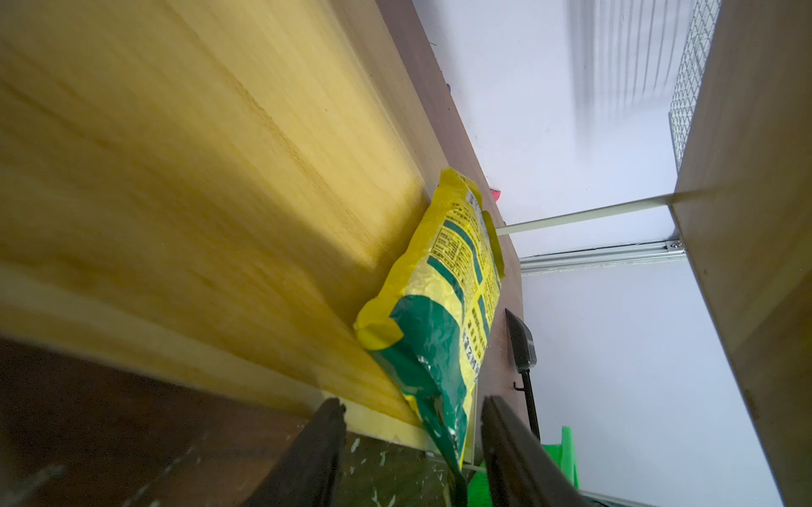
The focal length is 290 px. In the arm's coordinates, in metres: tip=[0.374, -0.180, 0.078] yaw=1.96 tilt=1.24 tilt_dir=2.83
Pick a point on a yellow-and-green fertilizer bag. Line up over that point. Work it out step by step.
Yellow-and-green fertilizer bag: pixel (424, 326)
Spot straight below the gripper: (282, 399)
Gap right in the picture ≈ 0.035 m
Gap up in the picture ≈ 0.029 m
Picture right, in the arm's axes = (cos(yaw), sin(yaw)) = (cos(1.96), sin(1.96)) = (-0.379, 0.925)
Picture up, in the arm's axes = (-sin(yaw), cos(yaw)) = (-0.925, -0.379)
Move = gap right × picture right + gap up × picture up = 0.035 × (-0.379, 0.925) + 0.029 × (-0.925, -0.379) = (-0.040, 0.021) m
Target = tip + move = (0.374, -0.180) + (-0.040, 0.021) = (0.334, -0.159) m
Distance to move = √((-0.040)² + 0.021²) = 0.045 m
Lined up to begin with (within 0.02 m)? 0.045 ≥ 0.02, so no
